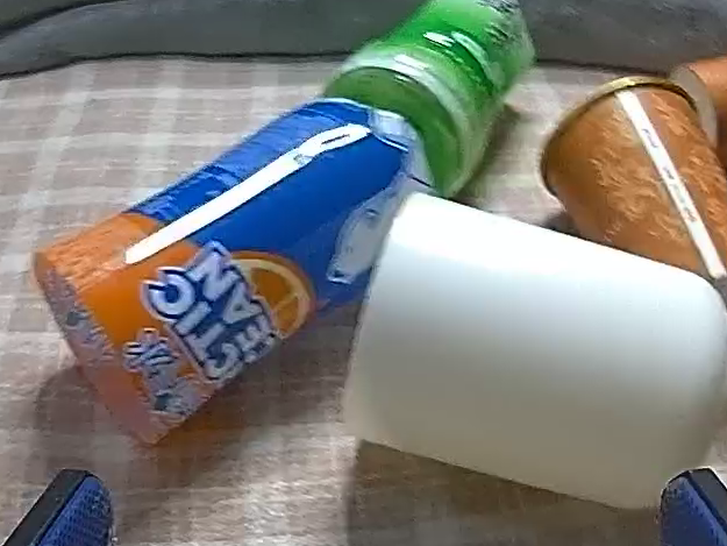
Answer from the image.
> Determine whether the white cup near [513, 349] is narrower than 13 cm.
Yes.
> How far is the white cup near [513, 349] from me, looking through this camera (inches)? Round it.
It's about 7 in away.
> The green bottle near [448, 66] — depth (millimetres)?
256 mm, roughly.
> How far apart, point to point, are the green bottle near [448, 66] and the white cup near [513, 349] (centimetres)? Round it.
~13 cm
